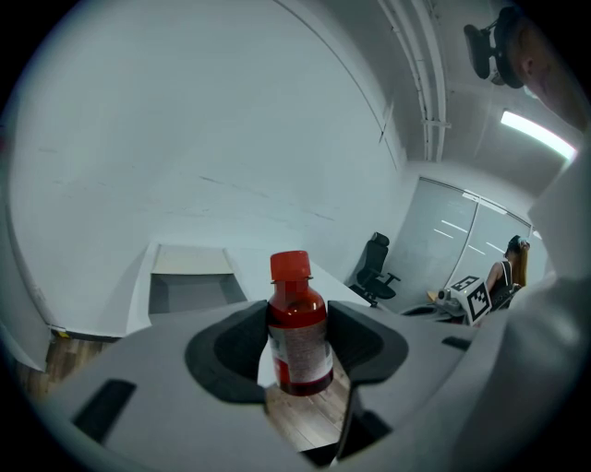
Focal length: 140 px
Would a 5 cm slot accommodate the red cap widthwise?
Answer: yes
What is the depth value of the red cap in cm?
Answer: It's about 8.7 cm away.
